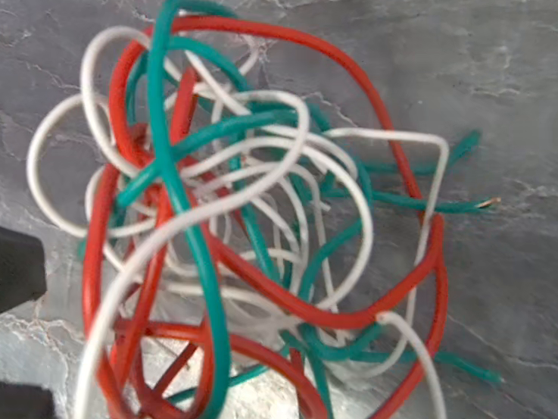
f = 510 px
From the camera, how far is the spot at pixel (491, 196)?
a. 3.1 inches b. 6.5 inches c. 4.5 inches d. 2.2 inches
b

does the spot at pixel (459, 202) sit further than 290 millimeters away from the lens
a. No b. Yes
a

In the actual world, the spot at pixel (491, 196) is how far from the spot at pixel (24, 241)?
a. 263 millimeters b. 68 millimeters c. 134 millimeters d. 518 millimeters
c

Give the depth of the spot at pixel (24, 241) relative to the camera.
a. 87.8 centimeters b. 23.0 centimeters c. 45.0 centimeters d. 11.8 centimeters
d

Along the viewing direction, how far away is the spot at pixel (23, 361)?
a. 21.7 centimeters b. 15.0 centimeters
a

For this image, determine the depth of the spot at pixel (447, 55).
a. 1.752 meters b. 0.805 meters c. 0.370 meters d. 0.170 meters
d

